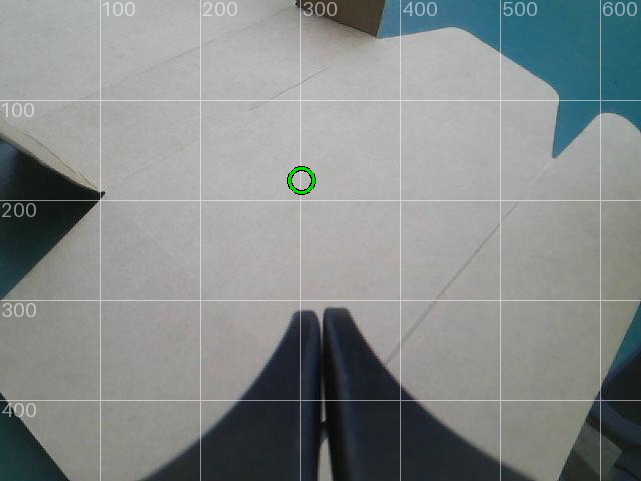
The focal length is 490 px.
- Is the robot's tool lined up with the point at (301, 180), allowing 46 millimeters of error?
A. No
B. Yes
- B
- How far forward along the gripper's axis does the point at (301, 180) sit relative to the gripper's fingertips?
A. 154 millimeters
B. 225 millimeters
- B
